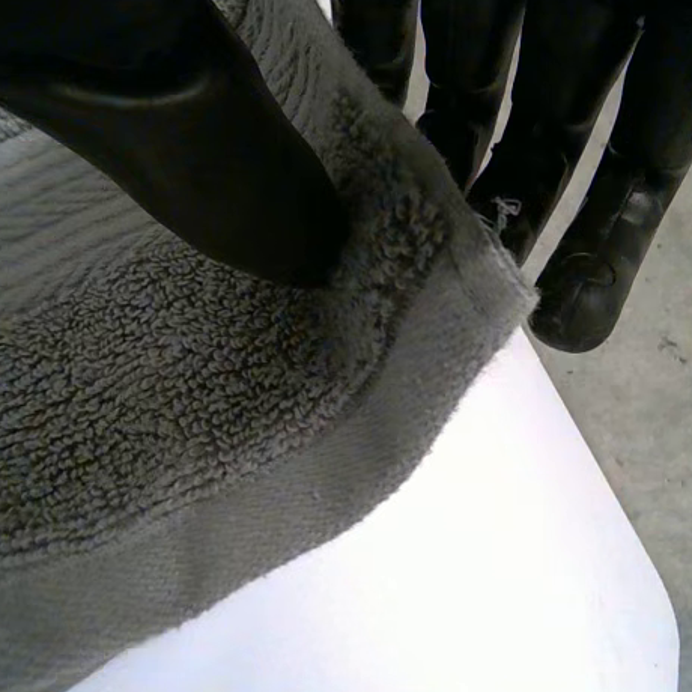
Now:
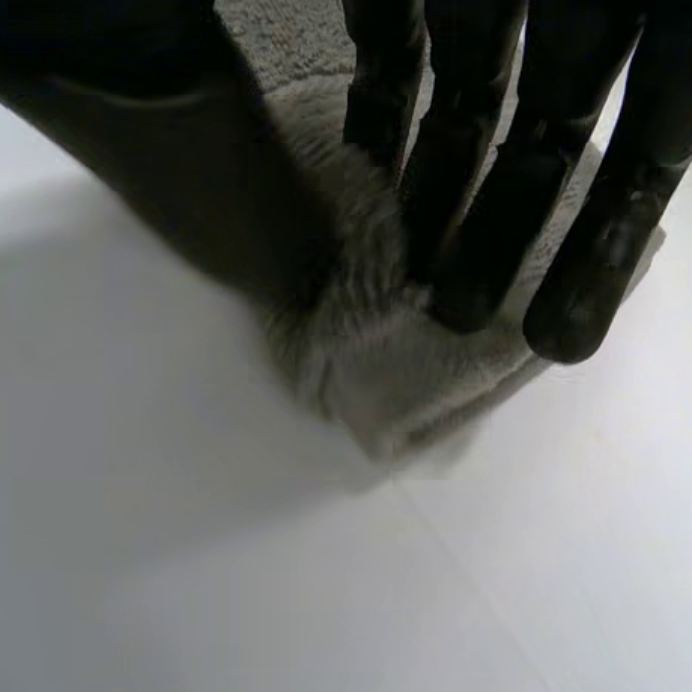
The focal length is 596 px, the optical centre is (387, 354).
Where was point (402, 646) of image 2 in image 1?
out of view
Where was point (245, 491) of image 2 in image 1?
out of view
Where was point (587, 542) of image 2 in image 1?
out of view
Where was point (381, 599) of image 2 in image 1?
out of view
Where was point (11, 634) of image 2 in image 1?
out of view
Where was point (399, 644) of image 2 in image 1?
out of view
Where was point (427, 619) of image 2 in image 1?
out of view
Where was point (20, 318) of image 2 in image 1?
out of view
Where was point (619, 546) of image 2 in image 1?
out of view
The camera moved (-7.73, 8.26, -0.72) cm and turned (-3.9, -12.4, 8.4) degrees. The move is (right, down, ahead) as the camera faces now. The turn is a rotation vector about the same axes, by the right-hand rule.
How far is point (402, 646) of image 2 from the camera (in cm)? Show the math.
Match in image 1: out of view, so can't triangulate
Estimated depth: about 20.0 cm
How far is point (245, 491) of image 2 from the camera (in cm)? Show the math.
Match in image 1: out of view, so can't triangulate
Estimated depth: about 19.3 cm
